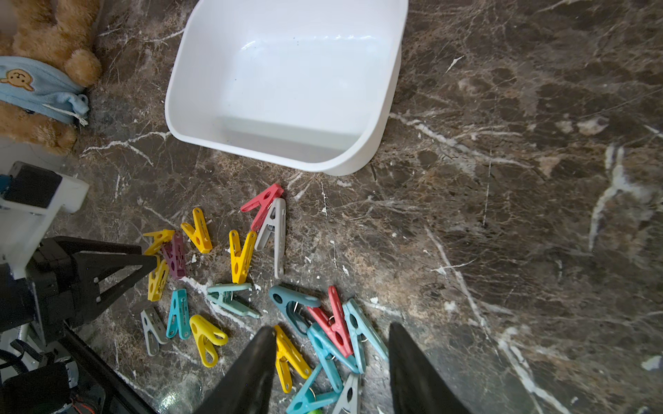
Is pixel (580, 248) less than 0.08 meters away from where the picture was taken?
No.
Looking at this photo, what's the depth of pixel (172, 392)? Roughly is fine.
0.29 meters.
How far is pixel (118, 115) from me, looking through this camera? Roughly is fine.
0.41 meters.
